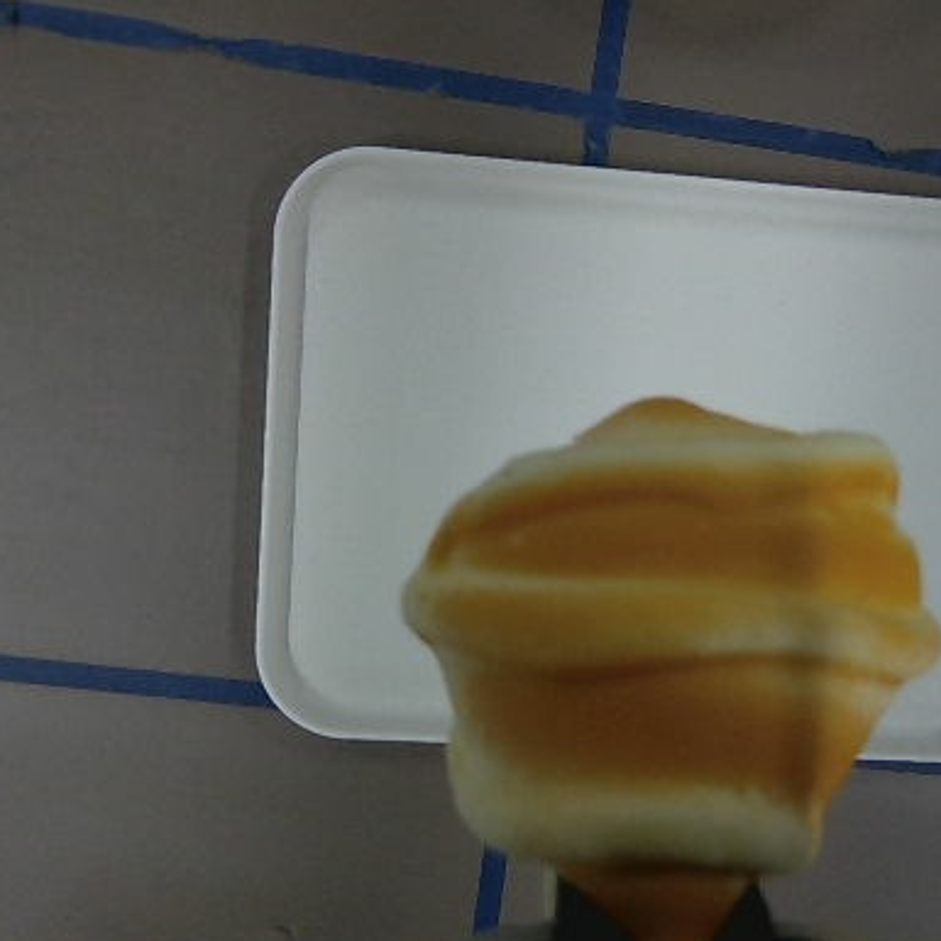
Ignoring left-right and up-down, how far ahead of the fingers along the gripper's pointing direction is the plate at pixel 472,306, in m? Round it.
around 0.27 meters
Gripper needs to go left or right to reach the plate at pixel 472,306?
left
